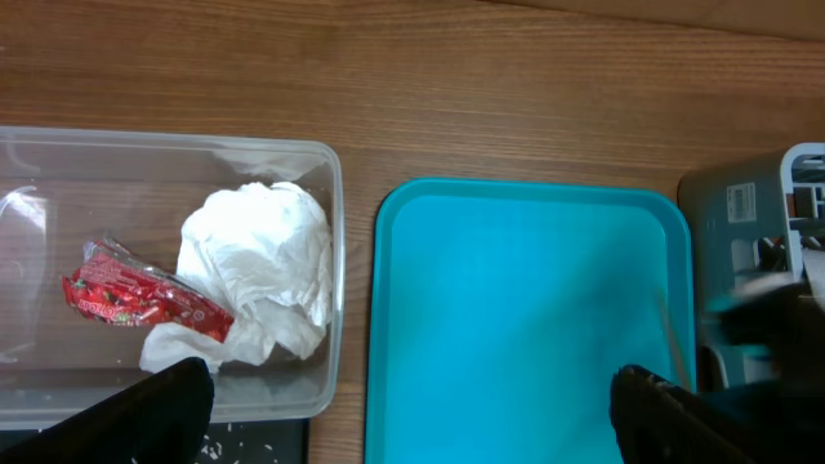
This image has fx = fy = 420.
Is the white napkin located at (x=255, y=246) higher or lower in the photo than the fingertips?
higher
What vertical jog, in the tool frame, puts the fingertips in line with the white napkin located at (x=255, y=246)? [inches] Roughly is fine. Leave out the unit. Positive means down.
4
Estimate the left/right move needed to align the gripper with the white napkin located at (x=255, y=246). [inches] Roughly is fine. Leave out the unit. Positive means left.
5
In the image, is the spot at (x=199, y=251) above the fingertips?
yes
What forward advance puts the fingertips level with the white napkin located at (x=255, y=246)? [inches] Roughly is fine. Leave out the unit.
9
